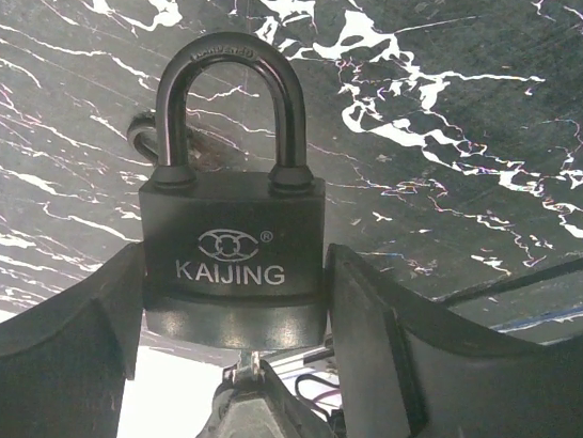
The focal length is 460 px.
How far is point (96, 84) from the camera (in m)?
0.24
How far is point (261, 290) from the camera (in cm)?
13.2
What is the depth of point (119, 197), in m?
0.34
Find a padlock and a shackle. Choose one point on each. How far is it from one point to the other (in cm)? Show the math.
Padlock: pixel (232, 222), depth ≈ 12.7 cm
Shackle: pixel (222, 47), depth ≈ 11.0 cm
Offset in the image plane ≈ 4.3 cm
Depth offset = 12.7 - 11.0 = 1.7 cm
Distance = √(offset in the image plane² + depth offset²) = √(4.3² + 1.7²) = 4.6 cm
